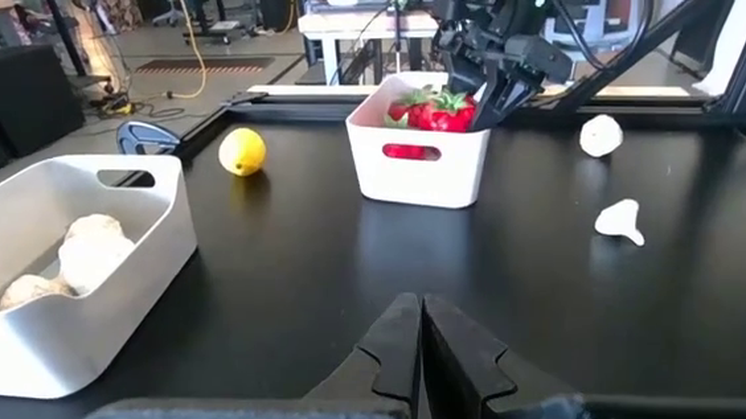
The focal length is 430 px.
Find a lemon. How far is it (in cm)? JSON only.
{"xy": [241, 147], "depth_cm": 49.1}
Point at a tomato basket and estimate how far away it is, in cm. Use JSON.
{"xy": [438, 180], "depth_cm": 41.4}
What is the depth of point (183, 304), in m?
0.335
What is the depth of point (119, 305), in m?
0.296
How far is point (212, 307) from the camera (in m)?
0.330
